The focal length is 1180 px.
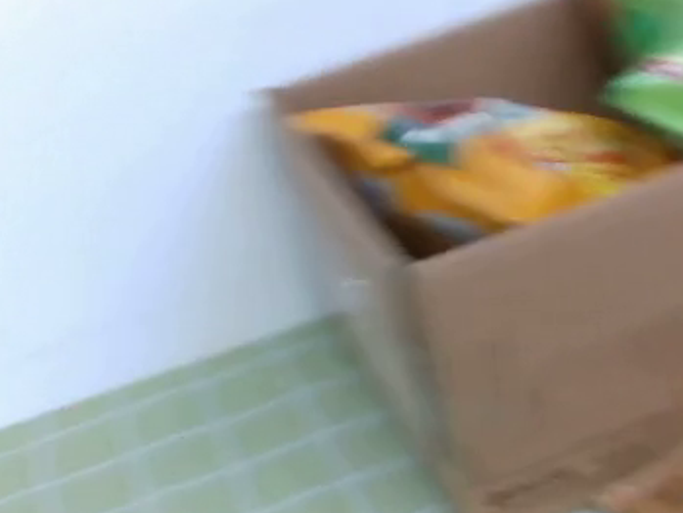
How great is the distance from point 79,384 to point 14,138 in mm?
154

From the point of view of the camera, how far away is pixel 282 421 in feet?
2.04

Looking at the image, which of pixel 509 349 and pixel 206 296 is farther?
pixel 206 296

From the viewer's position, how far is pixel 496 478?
50.0 cm

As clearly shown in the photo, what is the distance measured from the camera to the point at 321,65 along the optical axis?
60.5 cm

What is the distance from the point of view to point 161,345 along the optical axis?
0.67m

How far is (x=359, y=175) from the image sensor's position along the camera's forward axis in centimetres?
55.3

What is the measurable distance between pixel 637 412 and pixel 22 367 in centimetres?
33.1

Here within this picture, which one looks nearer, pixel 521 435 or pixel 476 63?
pixel 521 435

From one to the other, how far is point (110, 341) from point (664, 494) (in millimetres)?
308

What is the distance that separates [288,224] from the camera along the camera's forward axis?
649 mm

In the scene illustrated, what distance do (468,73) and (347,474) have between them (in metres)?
0.21

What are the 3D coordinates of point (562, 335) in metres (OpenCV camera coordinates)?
(0.087, 0.031, 0.469)

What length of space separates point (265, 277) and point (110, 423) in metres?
0.12

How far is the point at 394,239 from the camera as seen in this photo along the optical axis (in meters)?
0.55

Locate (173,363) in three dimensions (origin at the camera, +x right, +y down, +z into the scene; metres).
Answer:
(-0.096, 0.061, 0.670)

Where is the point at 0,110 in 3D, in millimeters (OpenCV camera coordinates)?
(-164, -70, 570)

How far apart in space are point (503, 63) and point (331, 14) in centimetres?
9.2

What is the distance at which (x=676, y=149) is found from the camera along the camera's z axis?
1.707 feet

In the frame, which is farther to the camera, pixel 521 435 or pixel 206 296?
pixel 206 296

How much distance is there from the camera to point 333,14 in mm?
594
